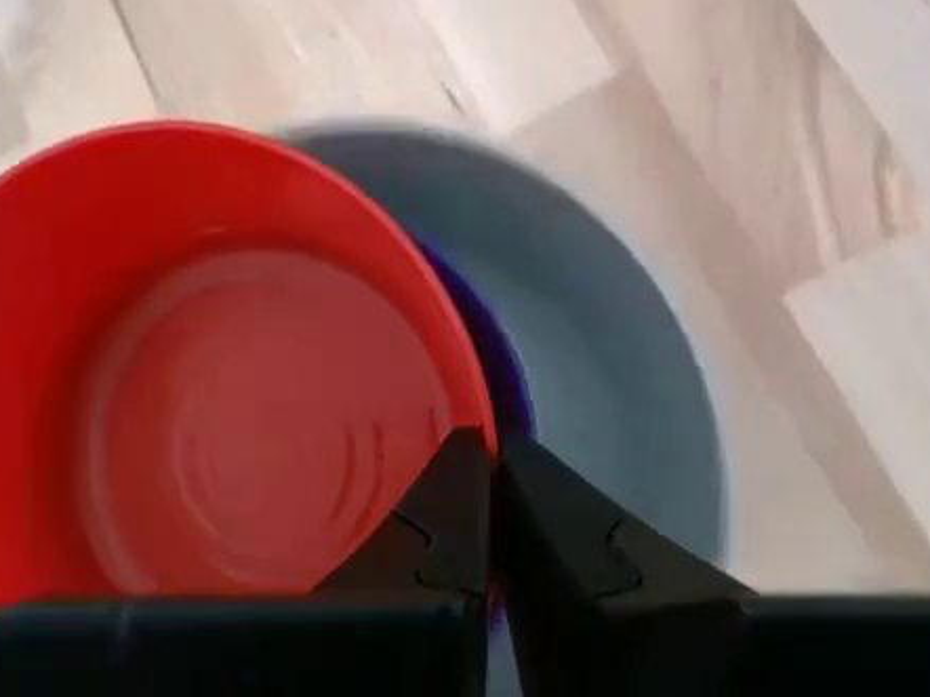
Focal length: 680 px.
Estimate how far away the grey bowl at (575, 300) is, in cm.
19.3
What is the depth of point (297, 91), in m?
0.21
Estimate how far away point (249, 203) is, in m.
0.14
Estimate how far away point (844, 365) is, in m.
0.18
